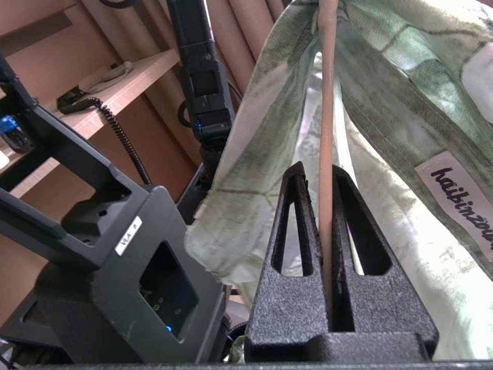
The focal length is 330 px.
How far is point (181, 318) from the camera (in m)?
0.444
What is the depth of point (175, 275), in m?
0.423
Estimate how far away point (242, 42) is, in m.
1.392
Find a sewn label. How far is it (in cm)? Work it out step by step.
Pixel: (135, 226)
Edges: (117, 253), (139, 218)
Size in the image = sqrt((139 - 117)**2 + (253 - 218)**2) = 41 px
Real size ~ 3.9 cm
Depth = focal length * real size / size in the image = 330 * 3.9 / 41 = 31.4 cm
